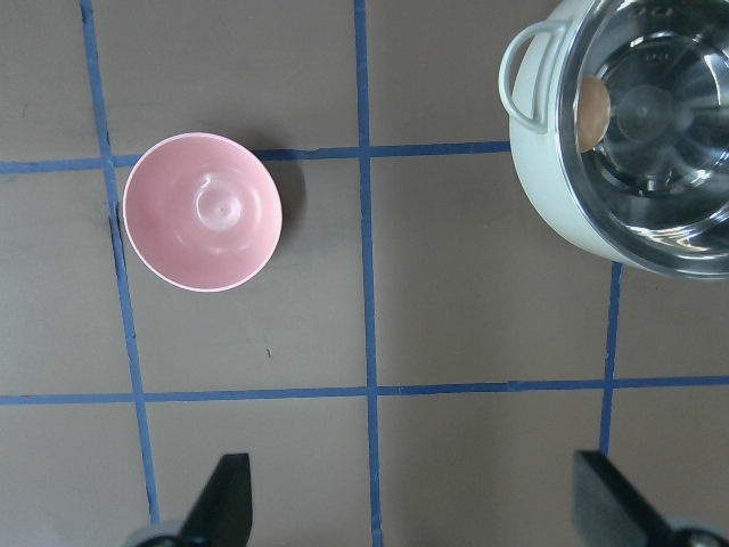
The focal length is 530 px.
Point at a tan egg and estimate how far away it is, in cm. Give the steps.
Pixel: (594, 103)
Endpoints: (593, 76), (593, 147)
Span in pixels = 147 - 76 = 71 px
Physical span ≈ 5.3 cm
Depth = focal length * physical span / span in pixels = 530 * 5.3 / 71 = 39.6 cm
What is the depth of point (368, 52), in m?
0.468
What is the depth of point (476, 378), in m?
0.536
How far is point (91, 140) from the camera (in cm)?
48.8
